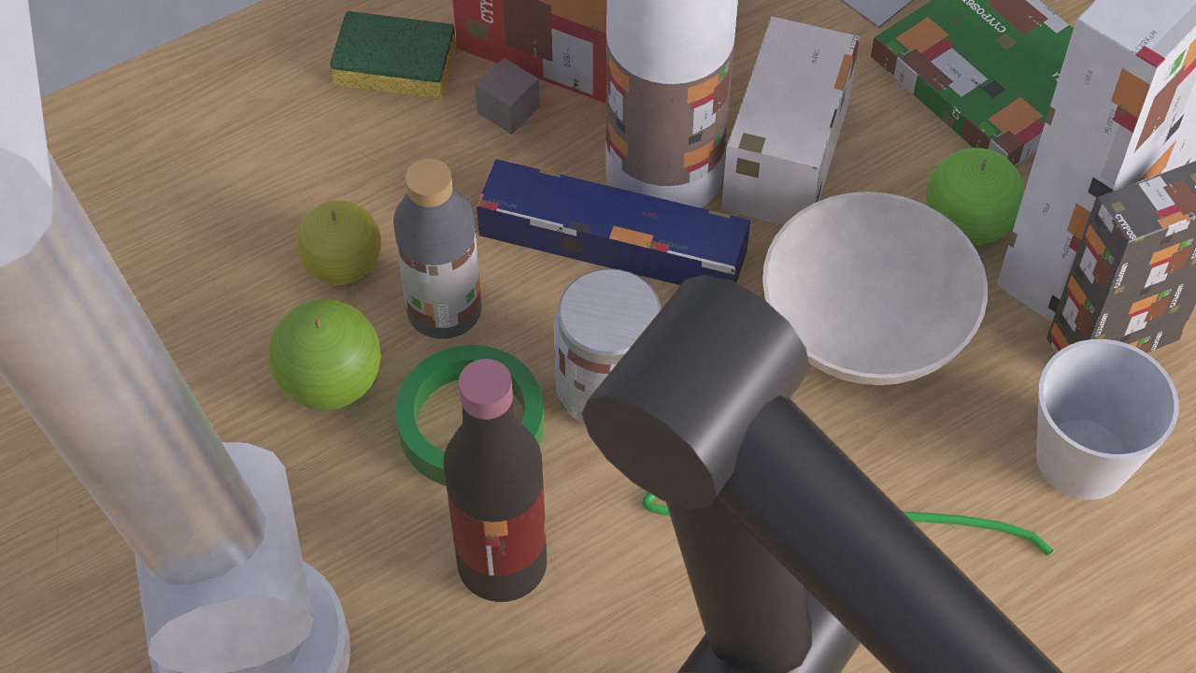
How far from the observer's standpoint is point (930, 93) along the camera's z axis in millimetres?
1515

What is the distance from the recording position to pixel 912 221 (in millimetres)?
1426

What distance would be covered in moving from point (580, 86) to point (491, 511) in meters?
0.446

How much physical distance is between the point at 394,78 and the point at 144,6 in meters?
1.354

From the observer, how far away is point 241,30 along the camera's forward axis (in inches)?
61.90

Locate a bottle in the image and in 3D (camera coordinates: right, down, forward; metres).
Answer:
[495,490], at (-0.061, 0.091, 1.184)

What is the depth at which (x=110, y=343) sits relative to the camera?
0.913 m

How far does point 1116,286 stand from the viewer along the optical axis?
51.16 inches

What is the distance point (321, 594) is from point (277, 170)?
37.3 centimetres

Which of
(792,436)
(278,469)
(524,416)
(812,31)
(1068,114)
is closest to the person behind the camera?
(792,436)

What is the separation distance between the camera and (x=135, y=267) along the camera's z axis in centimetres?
145.1

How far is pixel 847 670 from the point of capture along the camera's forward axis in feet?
4.205

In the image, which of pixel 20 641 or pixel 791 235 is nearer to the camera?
pixel 20 641

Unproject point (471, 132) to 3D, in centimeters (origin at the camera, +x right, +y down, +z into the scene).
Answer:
(-9.7, -15.6, 151.7)

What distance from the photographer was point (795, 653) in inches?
41.37

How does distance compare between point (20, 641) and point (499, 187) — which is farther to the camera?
point (499, 187)

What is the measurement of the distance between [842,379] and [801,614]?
0.346m

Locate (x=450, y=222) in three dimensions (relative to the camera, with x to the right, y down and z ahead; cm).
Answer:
(-9.8, -7.5, 131.9)
